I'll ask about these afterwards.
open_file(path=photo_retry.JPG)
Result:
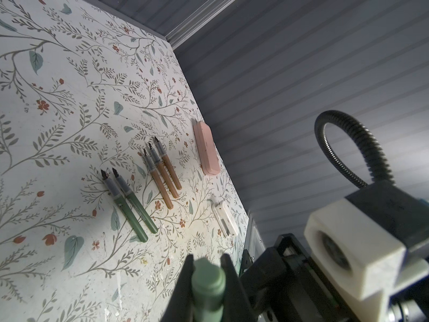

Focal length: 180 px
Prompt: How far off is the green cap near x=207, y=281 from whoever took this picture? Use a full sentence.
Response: From the viewpoint of this photo, the green cap near x=207, y=281 is 0.068 m away.

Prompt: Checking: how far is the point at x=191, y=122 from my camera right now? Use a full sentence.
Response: From where the picture was taken, the point at x=191, y=122 is about 0.579 m away.

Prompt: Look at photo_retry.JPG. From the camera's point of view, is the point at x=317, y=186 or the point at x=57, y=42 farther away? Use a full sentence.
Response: Of the point at x=57, y=42 and the point at x=317, y=186, the one with the larger depth is the point at x=317, y=186.

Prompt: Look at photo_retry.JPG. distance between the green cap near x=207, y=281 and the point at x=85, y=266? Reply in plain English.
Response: Straight-line distance, the green cap near x=207, y=281 to the point at x=85, y=266: 0.211 m.

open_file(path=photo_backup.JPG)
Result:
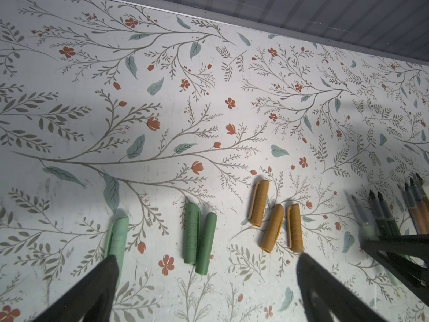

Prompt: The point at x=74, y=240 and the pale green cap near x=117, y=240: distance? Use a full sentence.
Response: As the crow flies, the point at x=74, y=240 to the pale green cap near x=117, y=240 is 0.040 m.

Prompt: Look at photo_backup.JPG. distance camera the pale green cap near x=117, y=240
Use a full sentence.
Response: The depth of the pale green cap near x=117, y=240 is 0.166 m.

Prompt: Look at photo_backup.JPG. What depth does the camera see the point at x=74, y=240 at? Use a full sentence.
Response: Seen from the camera, the point at x=74, y=240 lies at a depth of 0.163 m.

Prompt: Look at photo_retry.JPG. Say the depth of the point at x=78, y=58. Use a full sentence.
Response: In camera coordinates, the point at x=78, y=58 has a depth of 0.282 m.

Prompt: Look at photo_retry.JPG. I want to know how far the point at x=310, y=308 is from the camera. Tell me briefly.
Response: The point at x=310, y=308 is at a depth of 0.115 m.

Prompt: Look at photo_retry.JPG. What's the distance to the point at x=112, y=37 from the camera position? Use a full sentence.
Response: The distance from the camera to the point at x=112, y=37 is 0.371 m.

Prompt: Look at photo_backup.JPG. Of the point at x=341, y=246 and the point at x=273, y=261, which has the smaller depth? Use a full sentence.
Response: Between the point at x=341, y=246 and the point at x=273, y=261, the one that comes first in depth is the point at x=273, y=261.

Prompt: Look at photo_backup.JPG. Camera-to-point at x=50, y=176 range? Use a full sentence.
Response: Seen from the camera, the point at x=50, y=176 lies at a depth of 0.169 m.

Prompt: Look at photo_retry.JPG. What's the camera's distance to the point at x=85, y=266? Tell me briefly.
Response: The depth of the point at x=85, y=266 is 0.201 m.

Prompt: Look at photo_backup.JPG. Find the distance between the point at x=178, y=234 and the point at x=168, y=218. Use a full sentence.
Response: distance from the point at x=178, y=234 to the point at x=168, y=218 is roughly 0.019 m

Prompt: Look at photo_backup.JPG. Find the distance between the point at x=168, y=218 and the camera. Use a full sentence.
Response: The distance from the camera to the point at x=168, y=218 is 0.198 m.

